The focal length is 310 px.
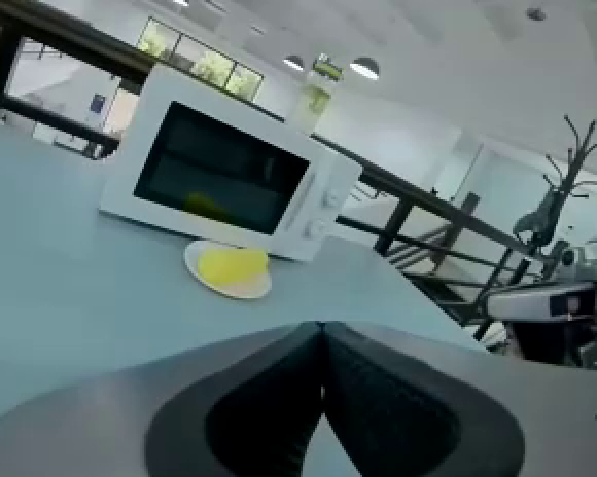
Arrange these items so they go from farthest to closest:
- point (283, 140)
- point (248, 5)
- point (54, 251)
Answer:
1. point (248, 5)
2. point (283, 140)
3. point (54, 251)

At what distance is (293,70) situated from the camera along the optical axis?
5.81 m

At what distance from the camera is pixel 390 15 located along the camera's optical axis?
4.21 metres

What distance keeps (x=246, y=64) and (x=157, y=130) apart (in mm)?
6465

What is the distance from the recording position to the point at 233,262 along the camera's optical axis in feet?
1.66

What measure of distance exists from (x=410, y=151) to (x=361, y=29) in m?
2.60

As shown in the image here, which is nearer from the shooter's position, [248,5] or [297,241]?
[297,241]

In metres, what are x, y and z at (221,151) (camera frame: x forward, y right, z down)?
(0.485, -0.128, -0.140)

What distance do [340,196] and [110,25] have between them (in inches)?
287.80

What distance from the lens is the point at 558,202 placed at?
48.36 inches

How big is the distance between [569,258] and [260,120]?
0.47 metres

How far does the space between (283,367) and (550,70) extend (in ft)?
17.52

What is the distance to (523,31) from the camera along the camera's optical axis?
302.3 centimetres

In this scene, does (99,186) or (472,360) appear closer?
(472,360)

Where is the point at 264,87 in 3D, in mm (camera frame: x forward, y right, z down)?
(5937, -744, -3133)

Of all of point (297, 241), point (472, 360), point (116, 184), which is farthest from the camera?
point (297, 241)

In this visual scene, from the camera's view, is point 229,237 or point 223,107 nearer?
point 223,107

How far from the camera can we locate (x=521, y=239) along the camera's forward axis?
4.720 ft

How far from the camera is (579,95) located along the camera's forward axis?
2990 millimetres

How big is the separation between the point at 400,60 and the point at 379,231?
5156mm

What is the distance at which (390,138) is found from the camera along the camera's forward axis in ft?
17.51

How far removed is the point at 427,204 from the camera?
1314mm

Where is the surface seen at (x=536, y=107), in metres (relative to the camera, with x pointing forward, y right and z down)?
(3.531, 3.487, -1.763)
